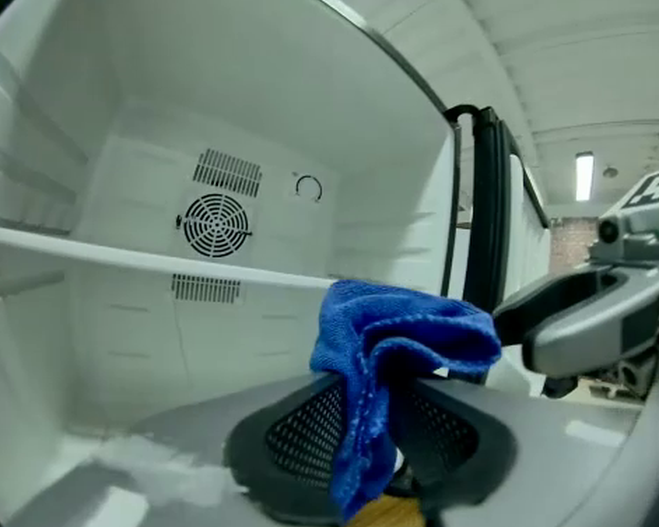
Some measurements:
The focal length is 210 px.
The cloth seen at (391, 333) has a depth from the camera of 101 mm.
For the surface at (483, 250) versus the surface at (379, 253), the deeper object is the surface at (379, 253).
Of the surface at (521, 172) and the surface at (221, 329), the one sitting further away is the surface at (221, 329).
